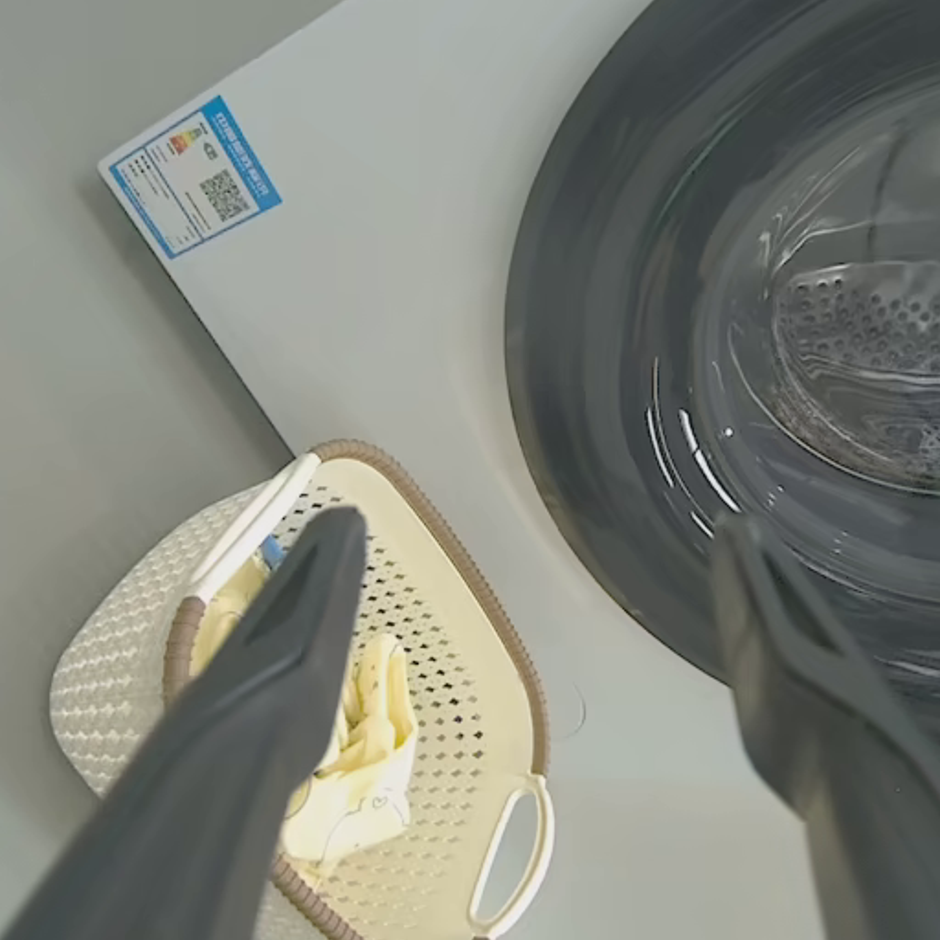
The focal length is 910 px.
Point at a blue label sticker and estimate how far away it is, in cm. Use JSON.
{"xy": [190, 175], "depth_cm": 49.7}
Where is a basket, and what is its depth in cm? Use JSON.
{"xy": [384, 909], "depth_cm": 56.6}
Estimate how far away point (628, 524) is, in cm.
52.6
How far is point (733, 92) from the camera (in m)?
0.400
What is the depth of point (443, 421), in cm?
53.8
